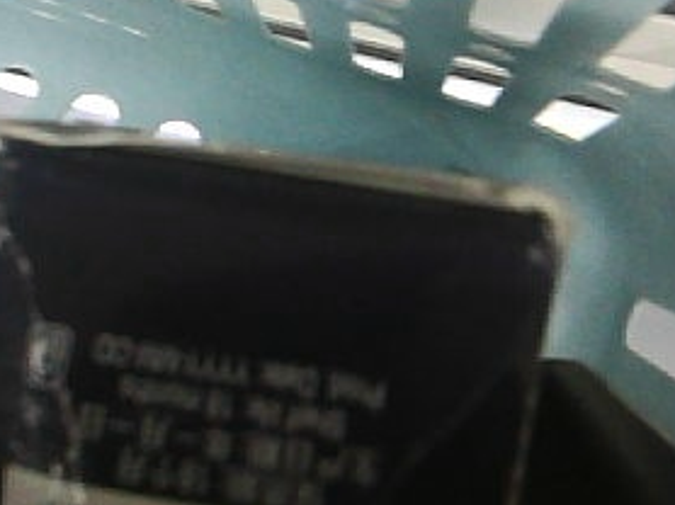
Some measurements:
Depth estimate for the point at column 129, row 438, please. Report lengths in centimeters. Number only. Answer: 7.9
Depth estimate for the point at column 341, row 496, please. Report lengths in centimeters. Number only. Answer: 8.0
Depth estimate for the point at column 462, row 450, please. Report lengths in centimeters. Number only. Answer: 7.8
